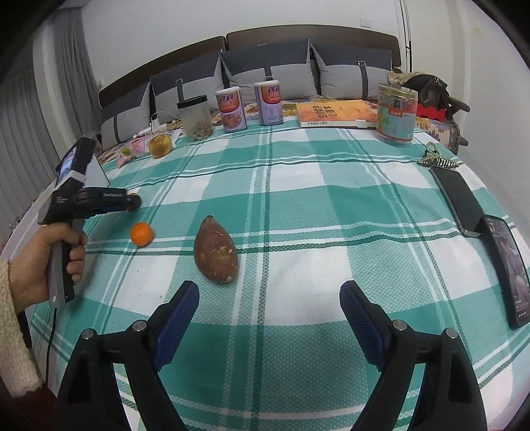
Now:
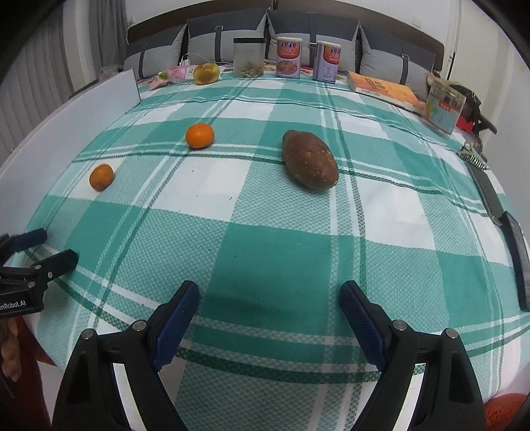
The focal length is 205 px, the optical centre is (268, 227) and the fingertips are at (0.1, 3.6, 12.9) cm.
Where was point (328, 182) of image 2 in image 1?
[223, 278]
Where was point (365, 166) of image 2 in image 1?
[285, 235]
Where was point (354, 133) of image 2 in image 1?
[284, 190]
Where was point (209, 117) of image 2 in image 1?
[155, 205]
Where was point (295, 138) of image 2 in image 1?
[199, 235]
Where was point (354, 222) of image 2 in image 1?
[254, 310]
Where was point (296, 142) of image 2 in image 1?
[198, 241]
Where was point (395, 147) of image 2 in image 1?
[330, 192]
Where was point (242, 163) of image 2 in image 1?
[171, 259]
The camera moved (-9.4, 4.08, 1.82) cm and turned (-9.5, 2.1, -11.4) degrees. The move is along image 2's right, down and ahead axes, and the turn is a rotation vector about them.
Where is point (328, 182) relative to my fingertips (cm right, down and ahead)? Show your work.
Same point in image 1: (223, 278)
Lens distortion: small
Corrected for the turn = (223, 278) rotated by (9.5, -2.1, 11.4) degrees = (210, 233)
Parallax in x = 210 − 328 = -118 px
Pixels from centre = 210 − 268 = -58 px
Depth = (focal length × move right − pixels from centre × move ahead) ÷ parallax = (205 × (-9.4) − (-58) × 1.82) ÷ (-118) = (-1927 − (-105.56)) ÷ (-118) = -1821.44 ÷ (-118) = 15.4 cm
Right of the camera ≈ 4.7 cm
Down from the camera ≈ -3.6 cm
From the fingertips = (right, down, depth) − fingertips = (4.7, -3.6, 15.4) − (0.1, 3.6, 12.9) = (4.6, -7.2, 2.5) cm
Is that point where the fingertips would close? no
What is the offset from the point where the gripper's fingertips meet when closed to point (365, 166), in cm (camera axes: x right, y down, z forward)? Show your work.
Same point in image 1: (285, 235)
Lens distortion: too large to triangulate
Depth ≈ 19.5 cm
Right of the camera ≈ 10.5 cm
Down from the camera ≈ -6.5 cm
From the fingertips = (right, down, depth) − fingertips = (10.5, -6.5, 19.5) − (0.1, 3.6, 12.9) = (10.4, -10.1, 6.6) cm
Is that point where the fingertips would close? no
